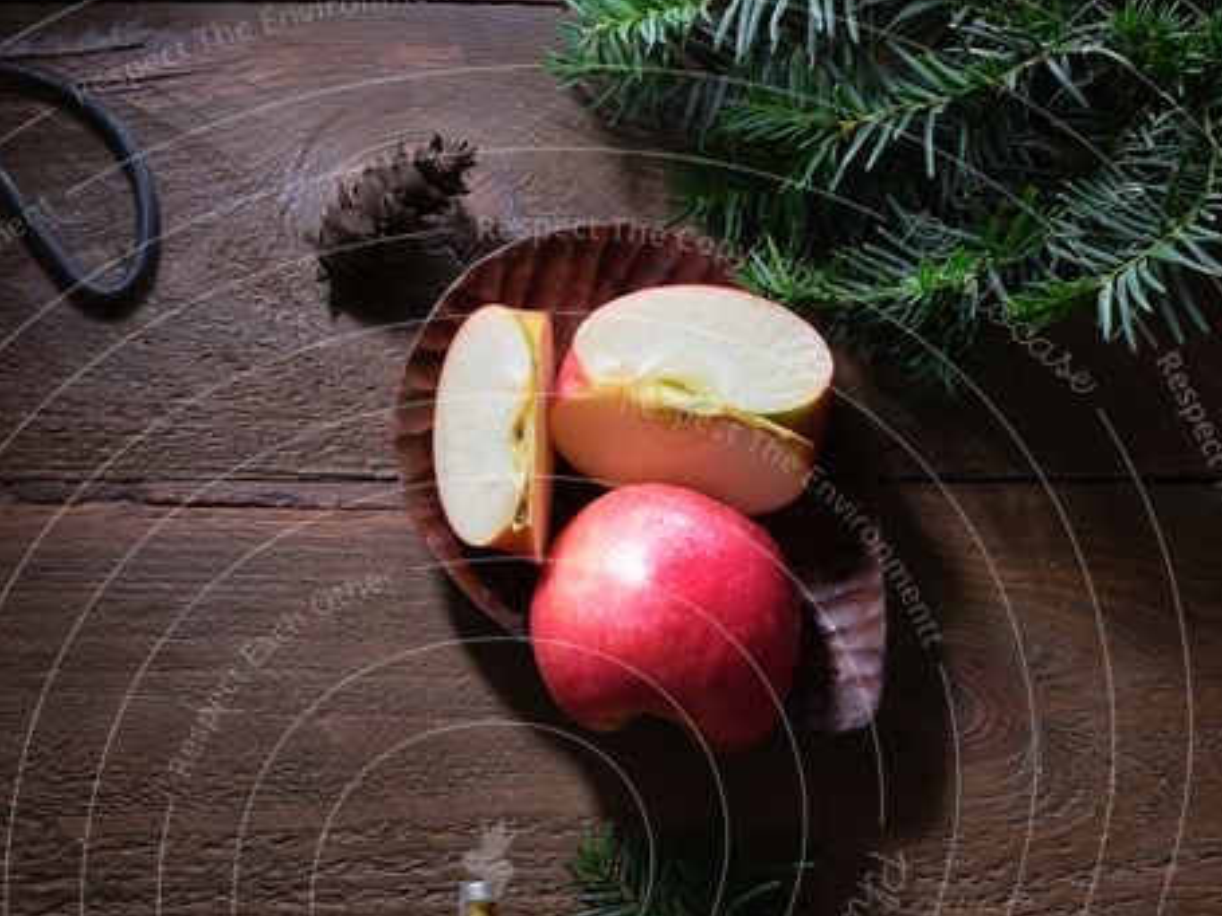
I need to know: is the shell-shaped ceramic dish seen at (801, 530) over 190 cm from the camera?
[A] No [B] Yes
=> A
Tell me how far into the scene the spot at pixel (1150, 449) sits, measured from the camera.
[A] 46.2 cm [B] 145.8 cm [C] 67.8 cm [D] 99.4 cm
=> D
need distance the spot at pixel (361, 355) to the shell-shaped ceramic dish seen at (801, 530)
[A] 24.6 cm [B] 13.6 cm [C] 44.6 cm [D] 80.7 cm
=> B
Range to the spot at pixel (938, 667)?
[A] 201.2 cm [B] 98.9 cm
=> B
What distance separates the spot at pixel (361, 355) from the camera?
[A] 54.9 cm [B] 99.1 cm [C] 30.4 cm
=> B
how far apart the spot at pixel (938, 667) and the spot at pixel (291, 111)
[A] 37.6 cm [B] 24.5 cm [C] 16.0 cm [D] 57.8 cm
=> B
